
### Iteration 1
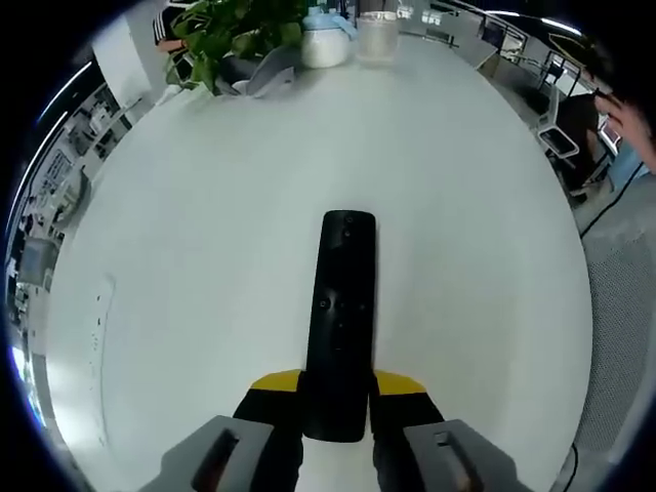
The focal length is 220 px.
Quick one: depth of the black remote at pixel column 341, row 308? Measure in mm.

114 mm

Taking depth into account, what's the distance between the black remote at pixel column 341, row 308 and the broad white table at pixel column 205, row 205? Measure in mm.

178 mm


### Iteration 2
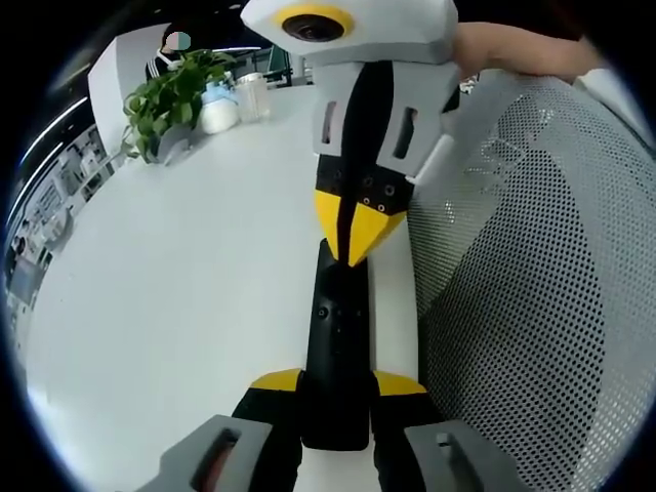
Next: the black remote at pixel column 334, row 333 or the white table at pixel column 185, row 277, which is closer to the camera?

the black remote

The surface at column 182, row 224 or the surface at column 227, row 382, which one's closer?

the surface at column 227, row 382

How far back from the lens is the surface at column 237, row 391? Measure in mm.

116 mm


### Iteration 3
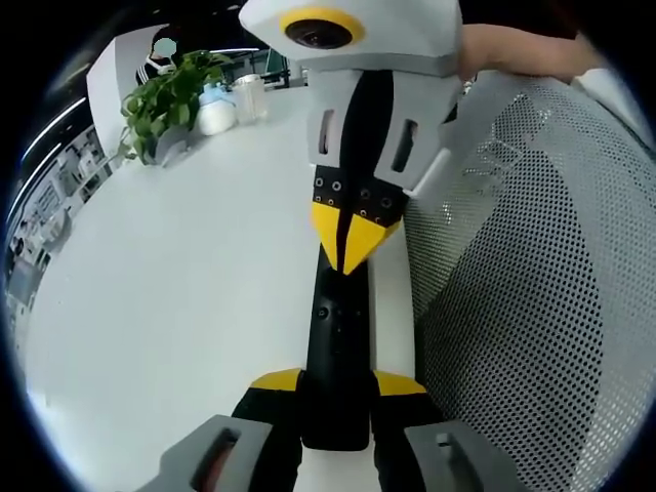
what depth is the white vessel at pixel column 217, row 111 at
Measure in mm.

397 mm

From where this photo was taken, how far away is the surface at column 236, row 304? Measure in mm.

156 mm

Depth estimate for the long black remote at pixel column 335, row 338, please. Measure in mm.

127 mm

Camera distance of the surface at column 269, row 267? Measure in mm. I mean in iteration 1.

161 mm


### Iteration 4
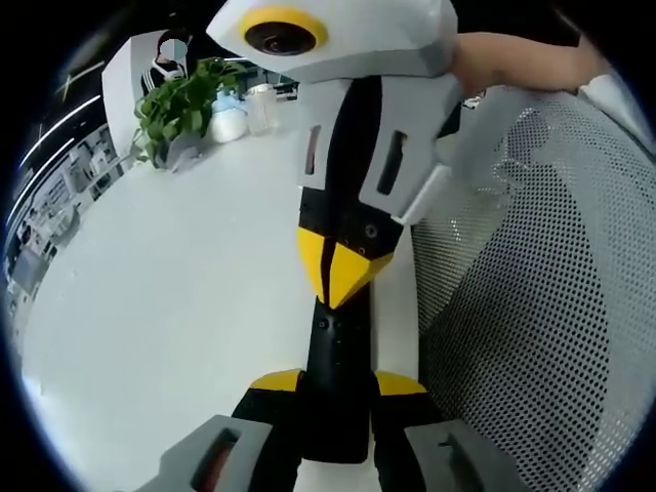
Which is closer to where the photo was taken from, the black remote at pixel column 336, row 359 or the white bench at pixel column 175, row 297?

the black remote

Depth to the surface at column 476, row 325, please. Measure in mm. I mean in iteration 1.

136 mm

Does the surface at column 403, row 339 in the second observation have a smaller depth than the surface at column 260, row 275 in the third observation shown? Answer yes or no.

yes


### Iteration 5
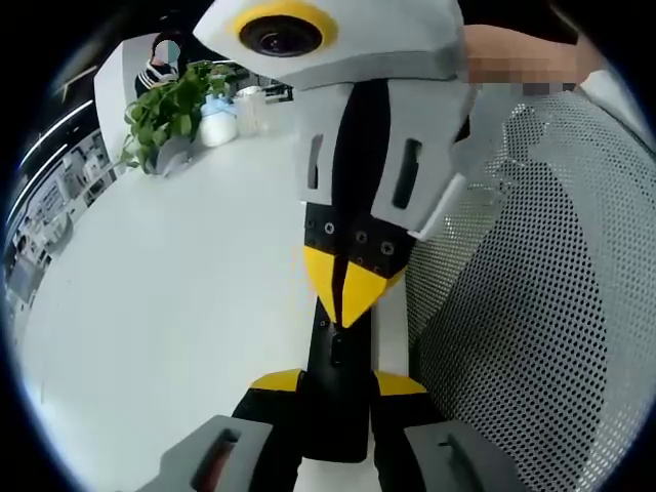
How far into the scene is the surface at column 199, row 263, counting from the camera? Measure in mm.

216 mm

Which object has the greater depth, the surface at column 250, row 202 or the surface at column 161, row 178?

the surface at column 161, row 178

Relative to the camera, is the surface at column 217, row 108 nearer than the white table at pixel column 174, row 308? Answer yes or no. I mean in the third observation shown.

no


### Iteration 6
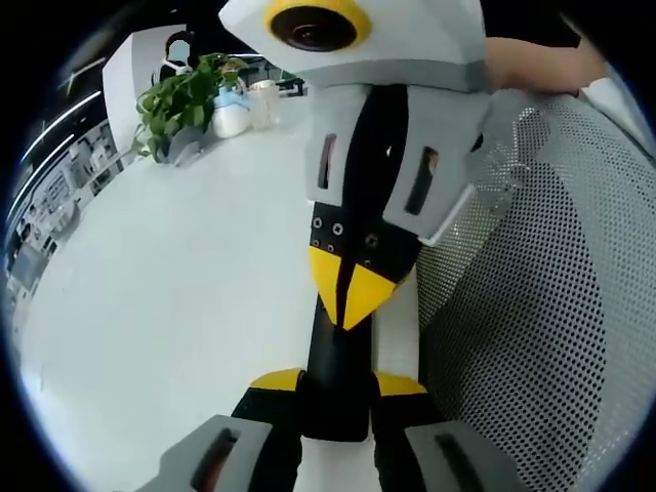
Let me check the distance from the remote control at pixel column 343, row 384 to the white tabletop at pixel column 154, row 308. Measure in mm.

220 mm

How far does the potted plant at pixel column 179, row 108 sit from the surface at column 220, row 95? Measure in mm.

125 mm

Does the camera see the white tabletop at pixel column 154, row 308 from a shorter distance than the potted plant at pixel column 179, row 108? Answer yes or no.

yes

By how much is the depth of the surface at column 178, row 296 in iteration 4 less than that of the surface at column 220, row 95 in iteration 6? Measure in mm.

235 mm

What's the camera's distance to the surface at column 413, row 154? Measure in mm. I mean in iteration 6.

82 mm

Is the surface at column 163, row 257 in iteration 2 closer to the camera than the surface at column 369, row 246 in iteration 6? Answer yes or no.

no

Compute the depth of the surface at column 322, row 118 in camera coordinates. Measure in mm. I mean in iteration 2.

115 mm

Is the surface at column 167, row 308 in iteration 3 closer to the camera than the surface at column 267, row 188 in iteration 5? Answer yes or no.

yes

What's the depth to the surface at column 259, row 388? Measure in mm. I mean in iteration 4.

80 mm

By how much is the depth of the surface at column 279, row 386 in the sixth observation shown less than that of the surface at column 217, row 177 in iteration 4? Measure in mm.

269 mm

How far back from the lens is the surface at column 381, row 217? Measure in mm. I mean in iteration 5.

90 mm

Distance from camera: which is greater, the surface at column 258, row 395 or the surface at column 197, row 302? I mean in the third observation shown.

the surface at column 197, row 302

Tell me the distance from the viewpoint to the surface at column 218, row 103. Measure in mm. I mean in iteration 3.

382 mm

